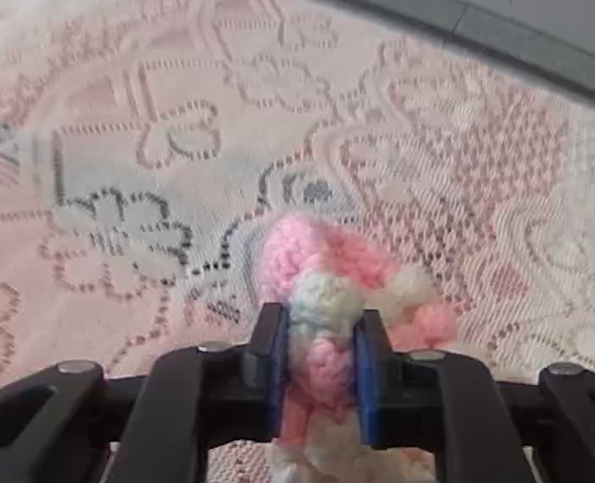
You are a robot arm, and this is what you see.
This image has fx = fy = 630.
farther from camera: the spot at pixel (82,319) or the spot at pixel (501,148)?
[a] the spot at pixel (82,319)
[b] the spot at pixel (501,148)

b

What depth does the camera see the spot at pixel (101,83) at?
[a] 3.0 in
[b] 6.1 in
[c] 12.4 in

c

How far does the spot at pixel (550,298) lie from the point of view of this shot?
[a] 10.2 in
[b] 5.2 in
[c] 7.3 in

a

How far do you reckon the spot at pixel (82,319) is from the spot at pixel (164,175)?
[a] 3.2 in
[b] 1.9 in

a

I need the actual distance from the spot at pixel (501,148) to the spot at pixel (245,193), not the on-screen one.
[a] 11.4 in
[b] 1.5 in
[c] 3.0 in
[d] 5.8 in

d

